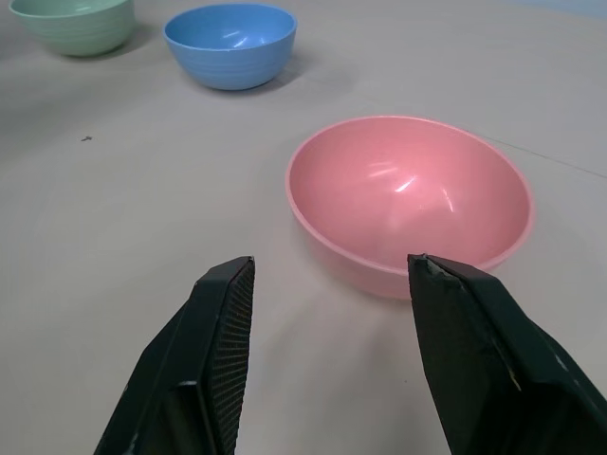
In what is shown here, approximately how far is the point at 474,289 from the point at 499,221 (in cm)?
16.5

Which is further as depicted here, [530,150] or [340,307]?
[530,150]

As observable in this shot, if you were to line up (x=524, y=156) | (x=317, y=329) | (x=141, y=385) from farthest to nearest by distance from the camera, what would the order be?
(x=524, y=156) > (x=317, y=329) > (x=141, y=385)

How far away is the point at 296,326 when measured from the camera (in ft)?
0.680

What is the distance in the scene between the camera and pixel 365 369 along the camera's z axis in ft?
0.614

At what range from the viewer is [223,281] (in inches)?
3.02

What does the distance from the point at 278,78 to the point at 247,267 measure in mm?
352

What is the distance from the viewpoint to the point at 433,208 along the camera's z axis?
9.92 inches

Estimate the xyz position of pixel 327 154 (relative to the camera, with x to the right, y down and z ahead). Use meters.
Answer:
(0.020, -0.047, 0.245)

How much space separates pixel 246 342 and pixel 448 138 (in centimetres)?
21.3

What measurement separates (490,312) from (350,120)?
19.9cm

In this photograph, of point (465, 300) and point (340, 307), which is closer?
point (465, 300)

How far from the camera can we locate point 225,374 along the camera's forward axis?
0.066 metres

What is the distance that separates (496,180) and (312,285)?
0.417 ft

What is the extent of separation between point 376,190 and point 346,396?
0.458 ft

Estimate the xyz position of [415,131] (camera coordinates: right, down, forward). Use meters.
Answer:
(0.080, -0.065, 0.252)

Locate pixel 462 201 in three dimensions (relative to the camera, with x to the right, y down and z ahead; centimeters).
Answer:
(10.8, -1.7, 24.4)

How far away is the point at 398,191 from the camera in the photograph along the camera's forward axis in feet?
0.856

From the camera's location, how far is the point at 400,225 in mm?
245

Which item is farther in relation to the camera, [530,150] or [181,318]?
[530,150]

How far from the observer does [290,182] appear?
8.01 inches

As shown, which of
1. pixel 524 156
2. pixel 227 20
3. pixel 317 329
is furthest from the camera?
pixel 227 20

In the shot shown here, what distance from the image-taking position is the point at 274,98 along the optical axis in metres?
0.376
